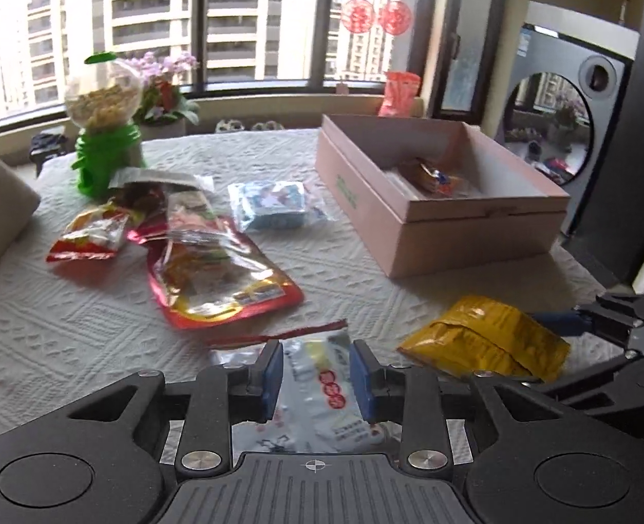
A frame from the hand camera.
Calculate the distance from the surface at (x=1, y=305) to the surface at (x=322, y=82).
2.19 meters
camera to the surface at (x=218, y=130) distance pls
1.86 meters
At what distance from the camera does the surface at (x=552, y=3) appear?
1.30 meters
